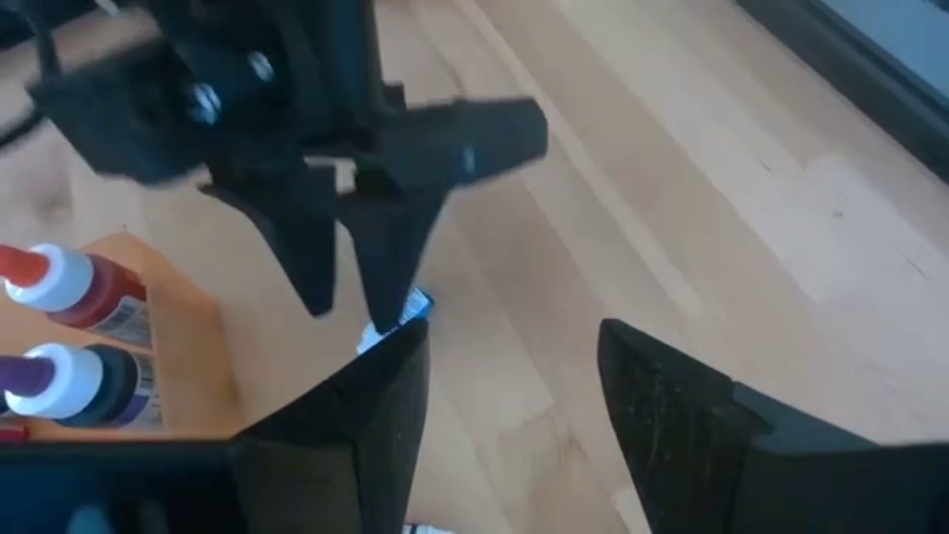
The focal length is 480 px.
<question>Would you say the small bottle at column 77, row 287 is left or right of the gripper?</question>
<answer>left</answer>
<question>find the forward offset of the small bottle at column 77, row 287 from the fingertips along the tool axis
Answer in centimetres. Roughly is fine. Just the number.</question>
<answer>10</answer>
